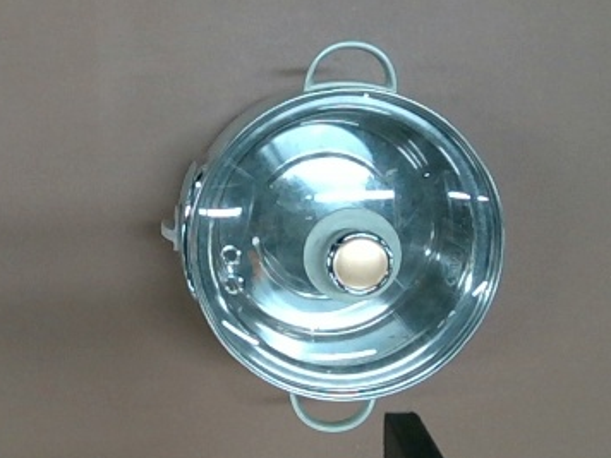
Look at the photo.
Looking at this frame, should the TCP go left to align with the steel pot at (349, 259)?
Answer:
no
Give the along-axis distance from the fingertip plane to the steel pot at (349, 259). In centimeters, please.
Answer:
roughly 28.4 centimeters
